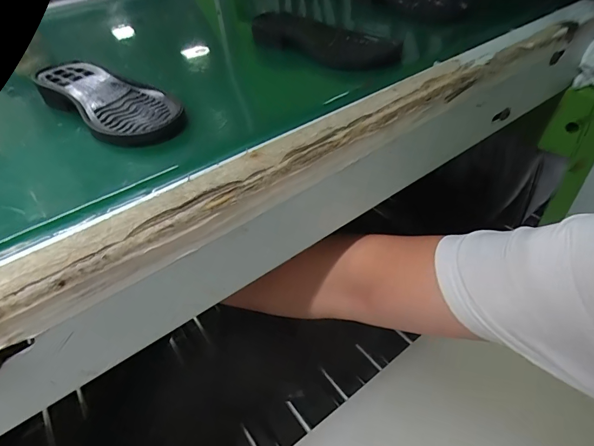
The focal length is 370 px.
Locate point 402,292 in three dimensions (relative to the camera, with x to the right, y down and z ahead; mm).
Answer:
(93, 62, 327)

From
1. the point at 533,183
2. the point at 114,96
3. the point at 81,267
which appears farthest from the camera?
the point at 533,183

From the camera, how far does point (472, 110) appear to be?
1.113ft

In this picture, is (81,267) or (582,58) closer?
(81,267)

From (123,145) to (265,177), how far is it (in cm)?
13.9

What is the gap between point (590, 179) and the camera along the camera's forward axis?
44.5 centimetres

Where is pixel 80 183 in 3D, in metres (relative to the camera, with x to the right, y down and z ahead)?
(-0.151, -0.028, 0.257)

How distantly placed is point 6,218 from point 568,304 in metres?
0.359

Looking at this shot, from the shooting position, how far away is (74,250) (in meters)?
0.198

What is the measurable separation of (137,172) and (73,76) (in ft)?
0.637

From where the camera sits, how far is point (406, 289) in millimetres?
326

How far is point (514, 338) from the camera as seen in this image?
0.846 ft

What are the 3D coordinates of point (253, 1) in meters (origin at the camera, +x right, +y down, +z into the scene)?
(-0.107, -0.550, 0.915)

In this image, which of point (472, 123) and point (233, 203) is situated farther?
point (472, 123)

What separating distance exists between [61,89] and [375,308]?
14.09 inches

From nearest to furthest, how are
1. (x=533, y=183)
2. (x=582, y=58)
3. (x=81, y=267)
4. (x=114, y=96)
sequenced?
(x=81, y=267)
(x=114, y=96)
(x=582, y=58)
(x=533, y=183)

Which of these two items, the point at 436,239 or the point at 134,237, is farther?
the point at 436,239

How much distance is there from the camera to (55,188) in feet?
0.843

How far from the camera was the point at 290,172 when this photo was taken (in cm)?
23.7

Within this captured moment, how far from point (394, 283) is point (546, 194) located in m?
0.369

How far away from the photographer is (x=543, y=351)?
0.253 meters

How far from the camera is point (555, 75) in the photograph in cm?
40.9

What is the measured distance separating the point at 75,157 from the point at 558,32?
462 millimetres
